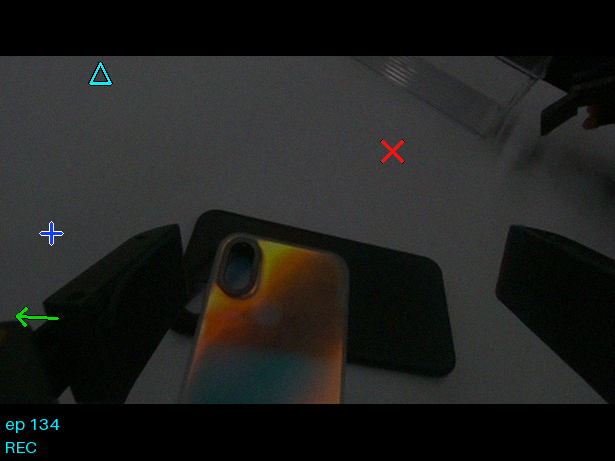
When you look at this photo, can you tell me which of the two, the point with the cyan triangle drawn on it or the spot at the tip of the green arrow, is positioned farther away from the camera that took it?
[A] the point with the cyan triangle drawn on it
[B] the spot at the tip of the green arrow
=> [A]
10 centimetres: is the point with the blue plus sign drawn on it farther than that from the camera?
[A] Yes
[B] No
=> [A]
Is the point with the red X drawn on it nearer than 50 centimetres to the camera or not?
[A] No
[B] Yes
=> [B]
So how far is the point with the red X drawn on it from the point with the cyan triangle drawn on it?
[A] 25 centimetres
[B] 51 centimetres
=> [A]
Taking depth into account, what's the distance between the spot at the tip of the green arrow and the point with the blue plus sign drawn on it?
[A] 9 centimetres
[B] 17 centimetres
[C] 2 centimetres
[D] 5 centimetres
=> [D]
